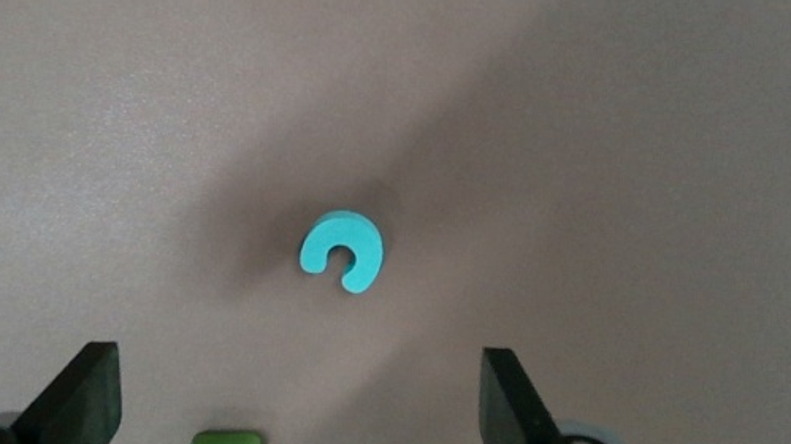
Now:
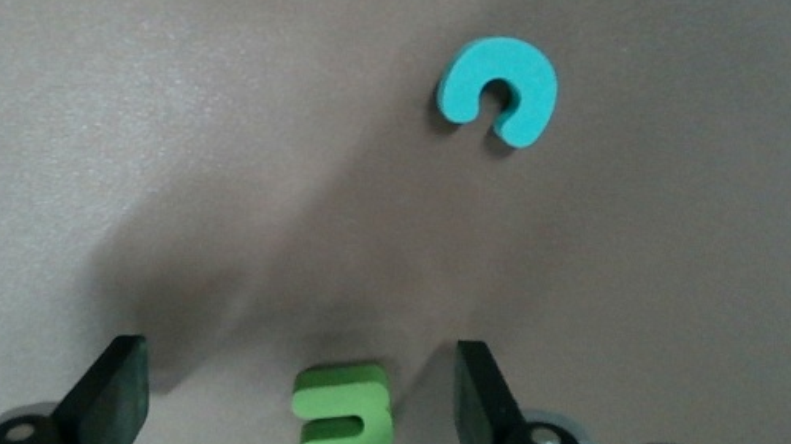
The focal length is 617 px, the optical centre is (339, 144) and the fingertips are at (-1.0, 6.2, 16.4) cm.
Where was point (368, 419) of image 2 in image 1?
out of view
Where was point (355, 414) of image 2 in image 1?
out of view
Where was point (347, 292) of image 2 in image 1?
[233, 379]
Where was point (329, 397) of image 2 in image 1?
out of view
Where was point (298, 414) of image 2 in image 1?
out of view
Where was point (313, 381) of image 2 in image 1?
[203, 441]
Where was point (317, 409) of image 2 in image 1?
out of view
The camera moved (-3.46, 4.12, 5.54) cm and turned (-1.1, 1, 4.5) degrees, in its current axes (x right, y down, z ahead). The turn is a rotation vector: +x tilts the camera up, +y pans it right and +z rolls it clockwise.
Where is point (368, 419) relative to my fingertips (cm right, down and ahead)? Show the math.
Same point in image 1: out of view, so can't triangulate
Estimated depth ≈ 14.9 cm
Right of the camera = (x - centre x) × depth / focal length = (368 - 339) × 14.9 / 617 = 0.7 cm
Down from the camera = (y - centre y) × depth / focal length = (419 - 144) × 14.9 / 617 = 6.6 cm
Offset = (right, down, depth) - fingertips = (0.7, 6.6, 14.9) - (-1.0, 6.2, 16.4) = (1.7, 0.4, -1.5) cm
Between the fingers? yes
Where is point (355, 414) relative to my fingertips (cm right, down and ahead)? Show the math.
Same point in image 1: out of view, so can't triangulate
Estimated depth ≈ 14.9 cm
Right of the camera = (x - centre x) × depth / focal length = (355 - 339) × 14.9 / 617 = 0.4 cm
Down from the camera = (y - centre y) × depth / focal length = (414 - 144) × 14.9 / 617 = 6.5 cm
Offset = (right, down, depth) - fingertips = (0.4, 6.5, 14.9) - (-1.0, 6.2, 16.4) = (1.4, 0.3, -1.5) cm
Between the fingers? yes
